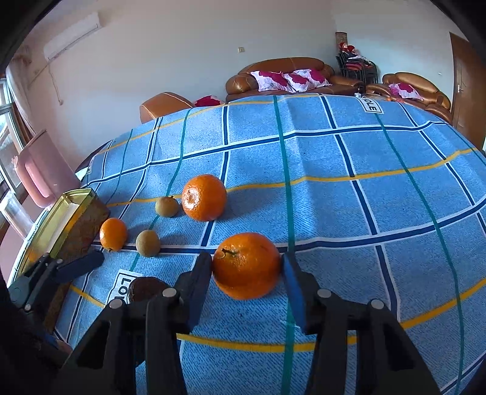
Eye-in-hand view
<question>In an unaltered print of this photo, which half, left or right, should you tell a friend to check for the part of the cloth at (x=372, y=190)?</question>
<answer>Right</answer>
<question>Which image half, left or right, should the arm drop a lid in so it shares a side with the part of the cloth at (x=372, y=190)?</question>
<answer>Right</answer>
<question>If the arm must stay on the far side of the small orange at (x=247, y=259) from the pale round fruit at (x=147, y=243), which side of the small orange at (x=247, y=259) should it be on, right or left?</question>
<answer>Right</answer>
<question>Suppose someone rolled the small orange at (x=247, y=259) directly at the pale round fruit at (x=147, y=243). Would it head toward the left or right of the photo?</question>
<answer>Left</answer>
